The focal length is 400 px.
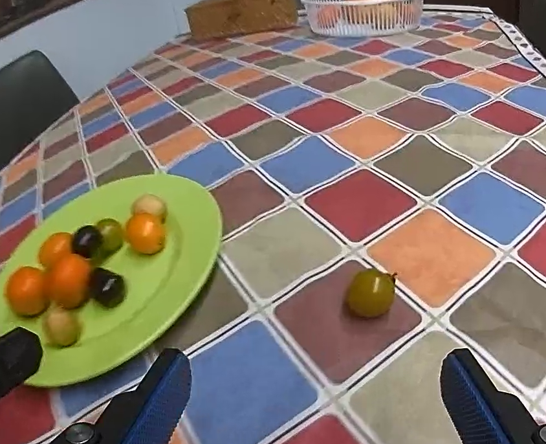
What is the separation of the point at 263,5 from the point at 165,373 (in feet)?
2.95

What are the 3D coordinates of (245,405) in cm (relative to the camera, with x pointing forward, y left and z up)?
(19.6, 1.6, -9.7)

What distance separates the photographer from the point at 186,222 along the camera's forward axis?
0.31 meters

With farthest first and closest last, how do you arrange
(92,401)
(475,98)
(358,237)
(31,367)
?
1. (475,98)
2. (358,237)
3. (92,401)
4. (31,367)

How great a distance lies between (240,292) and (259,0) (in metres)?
0.79

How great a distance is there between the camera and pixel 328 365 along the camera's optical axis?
205mm

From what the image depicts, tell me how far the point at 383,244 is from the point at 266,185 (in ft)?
0.41

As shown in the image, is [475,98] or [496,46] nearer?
[475,98]

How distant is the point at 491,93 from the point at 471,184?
0.693 ft

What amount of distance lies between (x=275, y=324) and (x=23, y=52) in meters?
1.31

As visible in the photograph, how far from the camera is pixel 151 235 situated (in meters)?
0.29

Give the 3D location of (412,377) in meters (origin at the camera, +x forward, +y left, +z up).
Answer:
(0.187, -0.071, -0.081)

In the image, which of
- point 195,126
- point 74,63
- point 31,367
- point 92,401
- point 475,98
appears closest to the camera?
point 31,367

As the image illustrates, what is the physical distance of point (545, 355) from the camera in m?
0.17

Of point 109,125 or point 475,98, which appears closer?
point 475,98

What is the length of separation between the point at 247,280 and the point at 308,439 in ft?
0.39

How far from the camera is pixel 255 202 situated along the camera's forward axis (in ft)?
1.09

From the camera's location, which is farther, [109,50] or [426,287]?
[109,50]

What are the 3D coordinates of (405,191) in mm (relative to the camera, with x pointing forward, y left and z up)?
(306, -105, 25)

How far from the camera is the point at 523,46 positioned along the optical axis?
21.74 inches

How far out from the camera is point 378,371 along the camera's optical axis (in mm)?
196

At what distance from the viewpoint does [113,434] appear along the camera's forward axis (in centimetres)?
7.5

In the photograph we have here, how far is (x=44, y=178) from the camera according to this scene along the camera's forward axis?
48.9 centimetres
